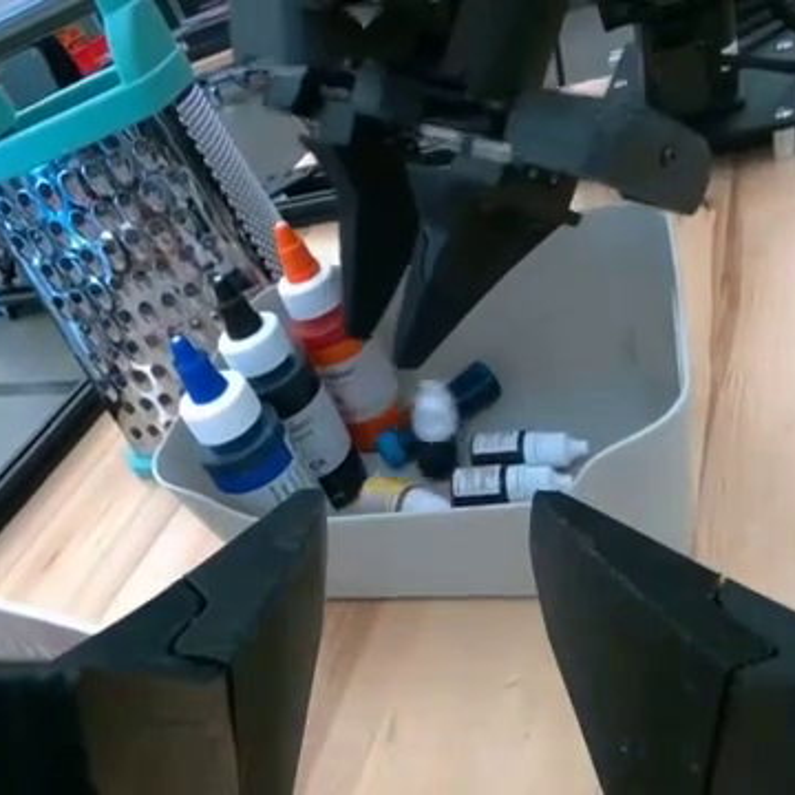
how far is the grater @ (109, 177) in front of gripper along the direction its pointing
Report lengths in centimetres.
About 24.5 cm.
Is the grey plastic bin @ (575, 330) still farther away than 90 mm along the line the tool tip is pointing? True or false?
True
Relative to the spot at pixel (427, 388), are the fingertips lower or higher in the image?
The fingertips are lower in the image.
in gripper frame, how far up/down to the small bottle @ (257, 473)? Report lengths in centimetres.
In the tool frame, the vertical correction needed to align with the small bottle @ (257, 473) is 6.2 cm down.
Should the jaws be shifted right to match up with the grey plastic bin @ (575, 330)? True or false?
True
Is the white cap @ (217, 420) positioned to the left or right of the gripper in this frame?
Left, judging by the image.
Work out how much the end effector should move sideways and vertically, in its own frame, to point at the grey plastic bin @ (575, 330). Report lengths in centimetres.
You'd move 8.0 cm to the right and 2.1 cm down.
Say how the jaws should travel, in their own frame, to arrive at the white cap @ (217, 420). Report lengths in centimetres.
In the gripper frame, the offset from the fingertips to the white cap @ (217, 420) is 6.5 cm to the left, 3.9 cm down and 14.6 cm forward.
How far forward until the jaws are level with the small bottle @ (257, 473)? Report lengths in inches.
Looks like 5.9 in.
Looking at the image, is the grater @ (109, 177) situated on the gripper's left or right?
Left, as far as I can tell.
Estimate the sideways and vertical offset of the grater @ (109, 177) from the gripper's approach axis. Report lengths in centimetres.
The sideways and vertical offset from the gripper's axis to the grater @ (109, 177) is 12.9 cm to the left and 4.2 cm up.
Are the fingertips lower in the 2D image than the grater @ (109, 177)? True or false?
True.
